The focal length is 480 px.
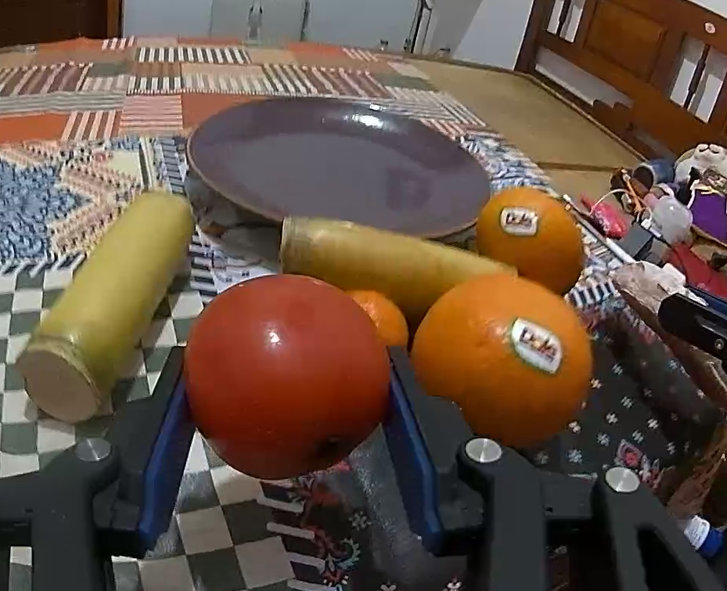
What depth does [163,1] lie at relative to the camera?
1666mm

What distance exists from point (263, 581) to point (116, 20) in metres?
2.200

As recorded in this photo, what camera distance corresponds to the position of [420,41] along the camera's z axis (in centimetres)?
208.3

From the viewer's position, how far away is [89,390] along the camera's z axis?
0.138 metres

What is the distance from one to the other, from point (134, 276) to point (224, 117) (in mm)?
185

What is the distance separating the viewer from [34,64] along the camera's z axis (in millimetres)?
849

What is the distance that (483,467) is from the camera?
0.255 ft

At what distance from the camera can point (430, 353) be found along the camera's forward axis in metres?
0.161

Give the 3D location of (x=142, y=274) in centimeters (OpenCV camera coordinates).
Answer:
(-8.6, -0.7, 17.5)

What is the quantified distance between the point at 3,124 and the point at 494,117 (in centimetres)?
108.4

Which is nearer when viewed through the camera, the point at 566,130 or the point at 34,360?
the point at 34,360

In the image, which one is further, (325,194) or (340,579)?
(325,194)

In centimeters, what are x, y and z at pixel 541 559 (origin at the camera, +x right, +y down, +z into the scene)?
(2.7, 3.9, 5.9)

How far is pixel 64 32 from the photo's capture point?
6.471ft

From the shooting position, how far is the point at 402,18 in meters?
2.116

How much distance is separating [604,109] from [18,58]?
1.742 meters

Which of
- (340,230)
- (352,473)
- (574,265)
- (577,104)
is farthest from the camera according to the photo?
(577,104)

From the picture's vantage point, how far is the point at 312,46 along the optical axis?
1279 mm

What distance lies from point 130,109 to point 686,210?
96.5 cm

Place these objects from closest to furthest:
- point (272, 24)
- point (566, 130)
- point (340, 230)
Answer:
point (340, 230)
point (566, 130)
point (272, 24)

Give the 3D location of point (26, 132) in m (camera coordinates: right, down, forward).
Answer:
(-0.557, -0.261, 0.623)

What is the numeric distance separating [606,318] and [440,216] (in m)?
0.120

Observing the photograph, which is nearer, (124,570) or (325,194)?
(124,570)
